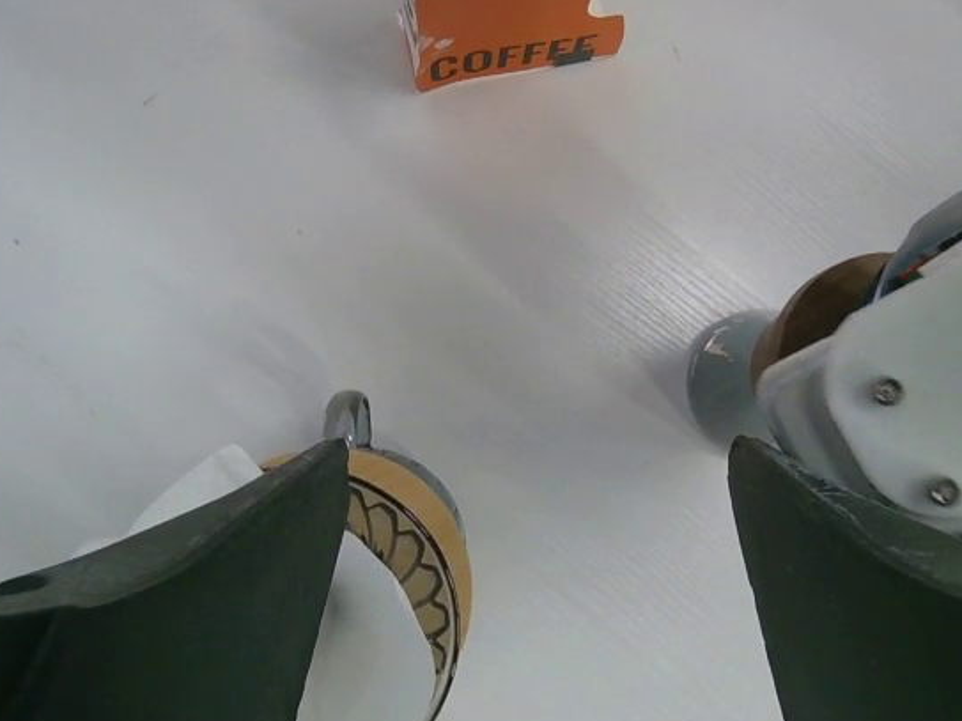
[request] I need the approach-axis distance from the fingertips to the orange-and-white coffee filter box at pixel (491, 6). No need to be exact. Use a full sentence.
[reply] Measured along the approach axis, the fingertips are short of the orange-and-white coffee filter box by 27 centimeters.
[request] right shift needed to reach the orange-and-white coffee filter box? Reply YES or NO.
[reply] NO
